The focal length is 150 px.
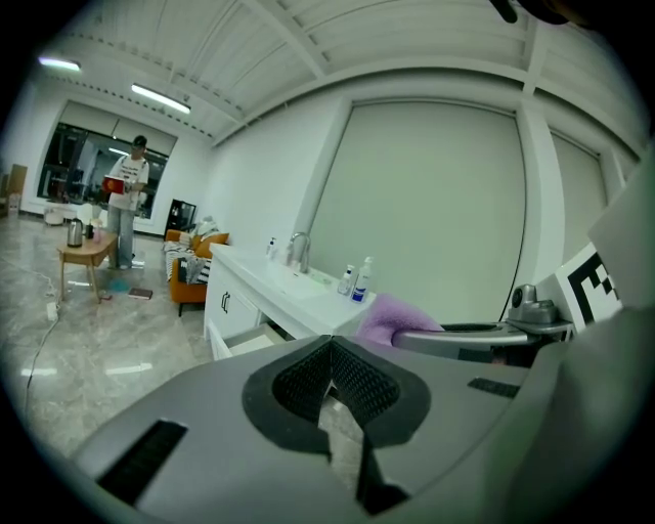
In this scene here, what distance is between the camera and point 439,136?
0.844 meters

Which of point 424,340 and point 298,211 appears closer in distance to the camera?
point 424,340

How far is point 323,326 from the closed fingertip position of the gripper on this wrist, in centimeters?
34.1

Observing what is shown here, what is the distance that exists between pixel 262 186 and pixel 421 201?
1.524m

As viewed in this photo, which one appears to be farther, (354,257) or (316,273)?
(354,257)

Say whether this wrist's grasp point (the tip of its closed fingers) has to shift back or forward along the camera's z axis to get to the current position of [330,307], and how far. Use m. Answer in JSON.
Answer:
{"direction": "forward", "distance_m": 0.461}

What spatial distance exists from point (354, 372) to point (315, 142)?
159.4 cm

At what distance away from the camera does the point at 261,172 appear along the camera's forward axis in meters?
1.567

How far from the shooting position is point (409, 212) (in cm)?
94.7

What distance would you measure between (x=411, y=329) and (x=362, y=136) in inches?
62.40

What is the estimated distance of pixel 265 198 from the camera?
1.446 metres

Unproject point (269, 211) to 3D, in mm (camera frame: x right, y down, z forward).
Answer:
(-584, -468, 1386)

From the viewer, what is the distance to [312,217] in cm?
132.0

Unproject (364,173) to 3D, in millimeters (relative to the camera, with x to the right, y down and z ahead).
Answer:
(271, -694, 1127)

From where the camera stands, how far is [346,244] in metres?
1.157

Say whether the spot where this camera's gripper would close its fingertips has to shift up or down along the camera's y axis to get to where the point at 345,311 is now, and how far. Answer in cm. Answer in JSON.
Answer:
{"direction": "down", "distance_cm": 14.1}

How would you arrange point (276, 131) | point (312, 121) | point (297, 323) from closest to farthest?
point (297, 323)
point (312, 121)
point (276, 131)

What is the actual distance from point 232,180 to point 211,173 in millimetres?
1616

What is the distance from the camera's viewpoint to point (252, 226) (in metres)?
1.506

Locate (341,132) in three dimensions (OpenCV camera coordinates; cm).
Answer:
(10.1, -124.4, 125.2)

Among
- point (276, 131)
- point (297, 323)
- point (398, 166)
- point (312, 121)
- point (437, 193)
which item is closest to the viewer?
point (297, 323)

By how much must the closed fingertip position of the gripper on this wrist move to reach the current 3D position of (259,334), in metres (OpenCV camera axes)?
(-0.333, 0.284, 0.519)

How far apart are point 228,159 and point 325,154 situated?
231.4cm

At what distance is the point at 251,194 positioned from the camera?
63.31 inches

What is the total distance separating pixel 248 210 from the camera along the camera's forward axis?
5.225 ft

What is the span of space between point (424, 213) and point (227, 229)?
217.9 cm
